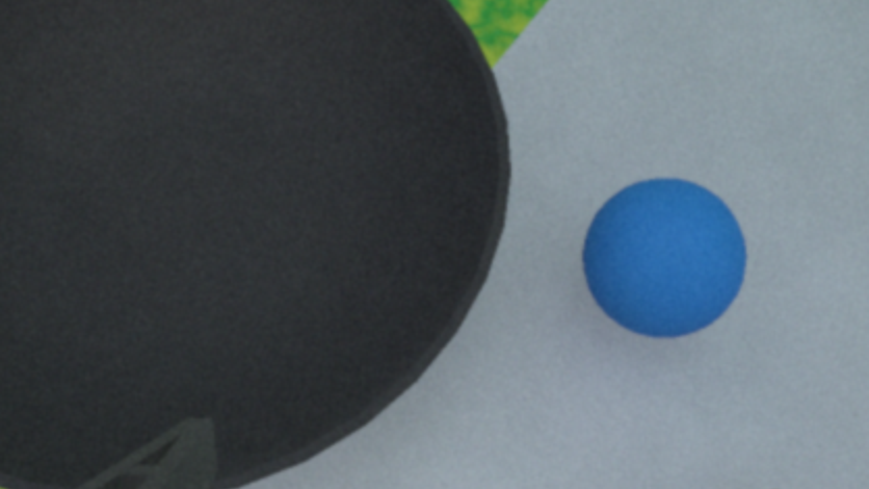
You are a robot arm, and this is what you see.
Quick check: fingertips to the ball, along the approach axis, how far (meters)? Leave out the unit.

0.083

Where does the bowl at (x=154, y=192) lie vertically with respect to the gripper's line of approach, according to the wrist camera (meters)? Leave out the unit. Use signs: + is up.

0.013

Tell me the horizontal and vertical moves to align the end effector with the ball. Answer in meters. Leave out the unit. Count left and up as positive.

[-0.033, 0.007]

Give the sideways, vertical and forward/back distances from the fingertips to point (x=780, y=71). Answer in meters. Leave out the unit. Count left and up and forward as positive.

[-0.085, 0.044, 0.171]

